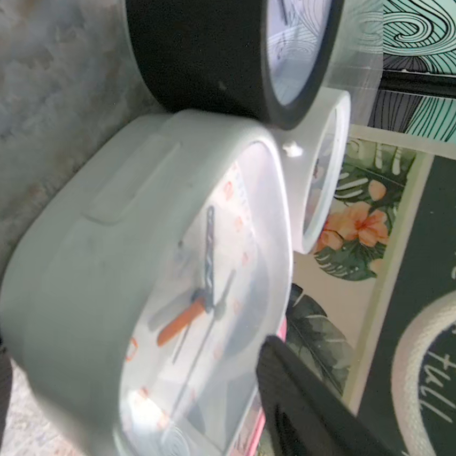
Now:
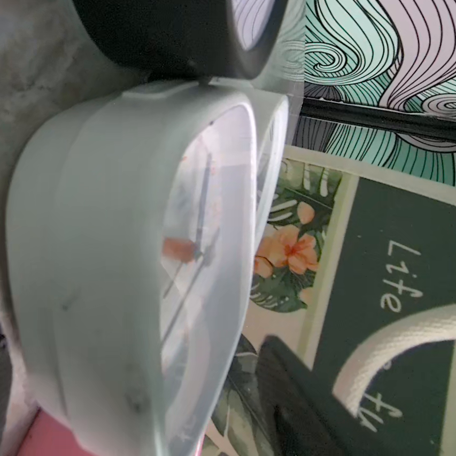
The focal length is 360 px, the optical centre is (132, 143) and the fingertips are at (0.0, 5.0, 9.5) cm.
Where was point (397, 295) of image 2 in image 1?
out of view
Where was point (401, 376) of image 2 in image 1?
out of view
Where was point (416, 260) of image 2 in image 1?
out of view
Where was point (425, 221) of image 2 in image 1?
out of view
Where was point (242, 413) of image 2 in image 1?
[314, 366]
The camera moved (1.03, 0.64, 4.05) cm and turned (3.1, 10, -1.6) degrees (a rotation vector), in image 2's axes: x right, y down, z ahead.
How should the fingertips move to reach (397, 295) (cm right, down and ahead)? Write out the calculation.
Match in image 1: out of view, so can't triangulate
Estimated depth: about 21.4 cm
Right of the camera: about 15.8 cm
Down from the camera: about 8.5 cm
From the fingertips = (right, down, depth) - fingertips = (15.8, 8.5, 21.4) - (0.0, 5.0, 9.5) = (15.8, 3.5, 11.9) cm
Between the fingers? no
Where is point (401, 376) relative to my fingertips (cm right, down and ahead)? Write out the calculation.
Match in image 1: out of view, so can't triangulate
Estimated depth: about 19.6 cm
Right of the camera: about 14.7 cm
Down from the camera: about 11.9 cm
From the fingertips = (right, down, depth) - fingertips = (14.7, 11.9, 19.6) - (0.0, 5.0, 9.5) = (14.7, 6.9, 10.1) cm
Between the fingers? no
